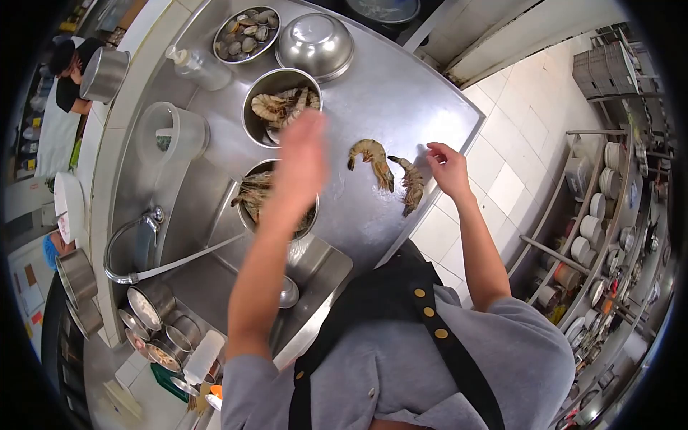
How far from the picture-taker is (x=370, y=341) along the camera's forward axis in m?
0.257

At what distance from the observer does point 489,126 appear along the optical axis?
121.8cm

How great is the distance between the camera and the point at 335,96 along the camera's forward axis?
444mm

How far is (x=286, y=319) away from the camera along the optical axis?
0.843 m

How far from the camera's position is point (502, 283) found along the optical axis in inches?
13.08

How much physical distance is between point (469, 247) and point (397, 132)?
29.3cm

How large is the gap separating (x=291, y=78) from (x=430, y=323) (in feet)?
1.622

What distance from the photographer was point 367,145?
0.459m

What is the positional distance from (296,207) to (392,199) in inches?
11.07

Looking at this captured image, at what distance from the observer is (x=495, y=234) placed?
143.7 centimetres

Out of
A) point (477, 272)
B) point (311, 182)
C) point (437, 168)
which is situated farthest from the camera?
point (437, 168)

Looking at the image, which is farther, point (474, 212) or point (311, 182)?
point (474, 212)

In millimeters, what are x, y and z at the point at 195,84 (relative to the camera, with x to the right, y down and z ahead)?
(-371, -320, 387)

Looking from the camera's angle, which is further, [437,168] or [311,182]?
[437,168]

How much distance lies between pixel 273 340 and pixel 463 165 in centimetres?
83.3

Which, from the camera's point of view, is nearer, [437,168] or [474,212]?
[474,212]

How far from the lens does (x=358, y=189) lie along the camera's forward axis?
0.495 m

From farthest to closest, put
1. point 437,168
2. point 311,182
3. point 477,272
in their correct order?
point 437,168 → point 477,272 → point 311,182

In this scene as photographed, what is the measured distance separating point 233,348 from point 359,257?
0.355 metres

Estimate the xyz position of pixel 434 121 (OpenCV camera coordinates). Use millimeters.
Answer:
(213, -218, 459)

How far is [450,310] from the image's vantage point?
0.275m

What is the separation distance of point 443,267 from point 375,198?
1.103m

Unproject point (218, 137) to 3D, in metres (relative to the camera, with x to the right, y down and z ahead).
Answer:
(-0.311, -0.189, 0.465)
